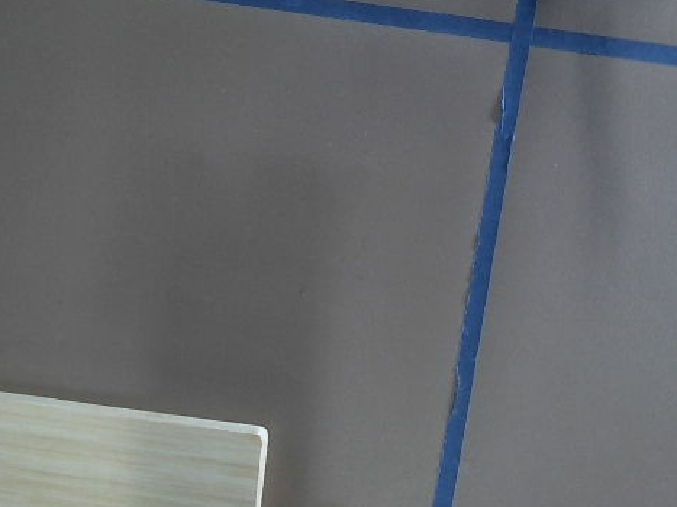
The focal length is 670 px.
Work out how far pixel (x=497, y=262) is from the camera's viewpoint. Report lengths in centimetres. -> 36.3
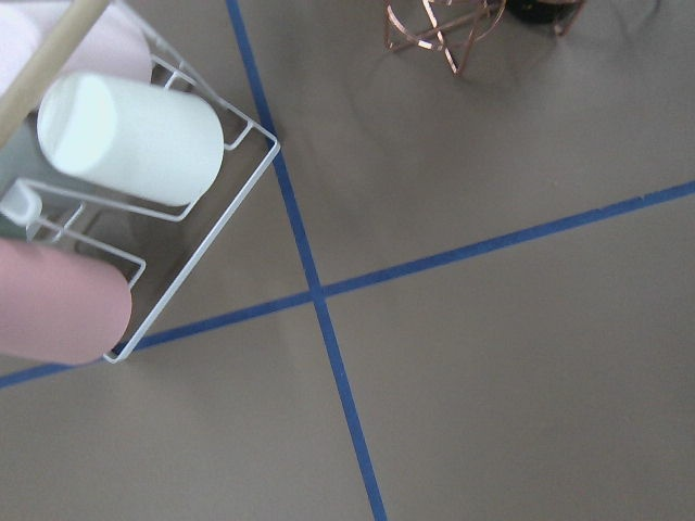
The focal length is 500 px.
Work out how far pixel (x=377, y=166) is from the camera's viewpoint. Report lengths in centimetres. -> 40.8
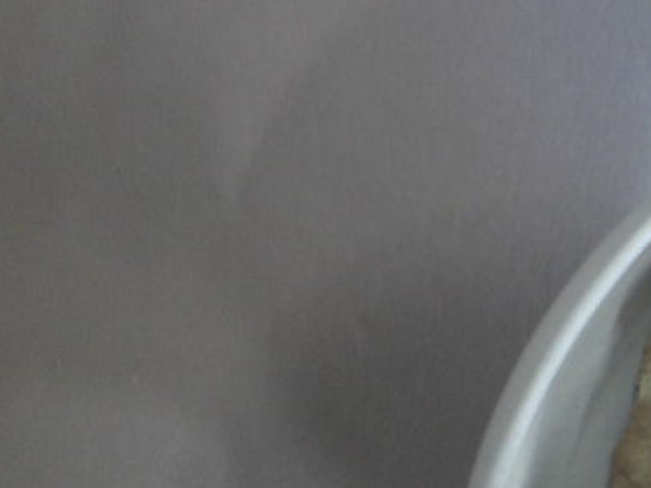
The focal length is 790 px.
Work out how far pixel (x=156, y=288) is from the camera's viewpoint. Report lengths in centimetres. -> 19.2
